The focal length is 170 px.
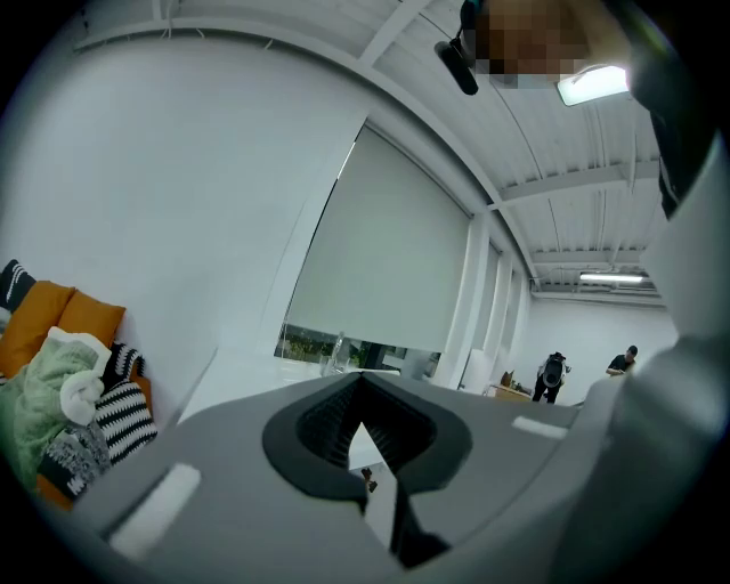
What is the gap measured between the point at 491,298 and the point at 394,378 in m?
2.862

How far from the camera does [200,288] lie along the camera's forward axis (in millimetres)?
552

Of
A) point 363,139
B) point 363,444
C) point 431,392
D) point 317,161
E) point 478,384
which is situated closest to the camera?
point 431,392

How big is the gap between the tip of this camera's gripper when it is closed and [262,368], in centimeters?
70.6

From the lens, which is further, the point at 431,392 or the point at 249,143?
the point at 249,143

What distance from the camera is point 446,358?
1605 millimetres

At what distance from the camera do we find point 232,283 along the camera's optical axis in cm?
61.7

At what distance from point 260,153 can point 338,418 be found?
3.314ft

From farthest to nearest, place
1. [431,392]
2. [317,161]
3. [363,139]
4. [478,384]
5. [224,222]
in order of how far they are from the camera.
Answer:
[478,384], [363,139], [317,161], [224,222], [431,392]

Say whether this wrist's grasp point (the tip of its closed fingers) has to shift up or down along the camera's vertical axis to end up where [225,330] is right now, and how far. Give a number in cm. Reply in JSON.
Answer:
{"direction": "down", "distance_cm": 12.5}

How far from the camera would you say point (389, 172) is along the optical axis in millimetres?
1188

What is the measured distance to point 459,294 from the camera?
5.581 feet

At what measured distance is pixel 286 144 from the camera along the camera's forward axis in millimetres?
679

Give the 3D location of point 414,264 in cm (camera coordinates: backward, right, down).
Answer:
(-133.2, 43.4, -19.3)

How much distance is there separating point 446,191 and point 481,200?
21.37 inches

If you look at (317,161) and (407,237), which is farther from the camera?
(407,237)

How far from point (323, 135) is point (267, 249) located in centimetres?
72.3

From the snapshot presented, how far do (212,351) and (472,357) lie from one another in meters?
2.959

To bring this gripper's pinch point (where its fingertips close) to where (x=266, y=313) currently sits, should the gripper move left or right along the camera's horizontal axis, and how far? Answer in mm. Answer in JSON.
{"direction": "left", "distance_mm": 416}

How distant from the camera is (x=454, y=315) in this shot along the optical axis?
5.488ft

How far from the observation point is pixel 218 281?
0.589 metres

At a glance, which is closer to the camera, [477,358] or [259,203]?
[259,203]

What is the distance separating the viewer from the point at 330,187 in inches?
31.72

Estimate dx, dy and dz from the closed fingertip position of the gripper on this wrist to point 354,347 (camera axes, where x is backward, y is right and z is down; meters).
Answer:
(-1.113, -0.054, 0.383)

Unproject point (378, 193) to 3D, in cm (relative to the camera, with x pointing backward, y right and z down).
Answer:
(-114.1, 12.8, -68.2)

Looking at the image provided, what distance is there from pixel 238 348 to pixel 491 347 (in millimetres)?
2918

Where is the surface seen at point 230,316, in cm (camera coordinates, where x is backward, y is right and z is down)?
(-61.6, -54.1, 12.0)
